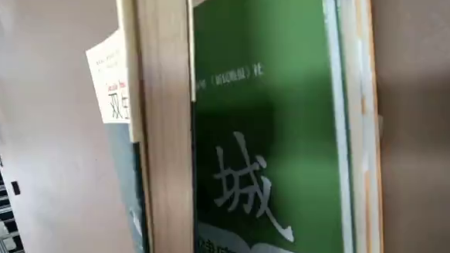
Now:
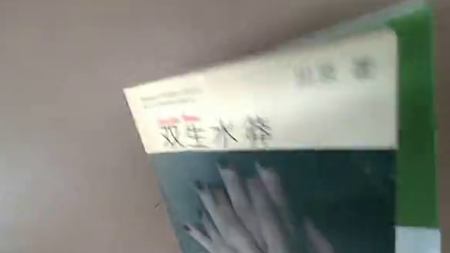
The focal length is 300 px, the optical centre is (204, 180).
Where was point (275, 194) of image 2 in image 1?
hidden
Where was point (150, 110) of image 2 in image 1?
[102, 75]
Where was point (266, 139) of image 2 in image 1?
hidden
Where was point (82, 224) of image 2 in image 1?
[94, 199]
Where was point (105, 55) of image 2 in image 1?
[114, 31]
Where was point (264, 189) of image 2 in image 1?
hidden
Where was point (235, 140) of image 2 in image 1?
hidden
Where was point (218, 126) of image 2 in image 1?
hidden
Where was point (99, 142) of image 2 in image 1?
hidden
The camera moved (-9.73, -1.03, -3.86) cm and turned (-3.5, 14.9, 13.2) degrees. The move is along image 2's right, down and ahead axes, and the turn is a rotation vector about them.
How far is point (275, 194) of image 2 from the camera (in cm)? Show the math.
In image 1: hidden, so can't triangulate
Estimated depth: about 19.0 cm
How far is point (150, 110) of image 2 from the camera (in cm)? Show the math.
In image 1: (102, 75)
Lens distortion: small
Without the rotation = (102, 75) rotated by (3.5, -14.9, -13.2) degrees = (-28, 77)
Shift in x = -28 - 150 = -178 px
Pixels from centre = -28 - 204 = -232 px
Depth = (focal length * move right - pixels from centre * move ahead) / shift = (300 * (-9.73) - (-232) * (-3.86)) / (-178) = (-2919 - 895.52) / (-178) = -3814.52 / (-178) = 21.4 cm
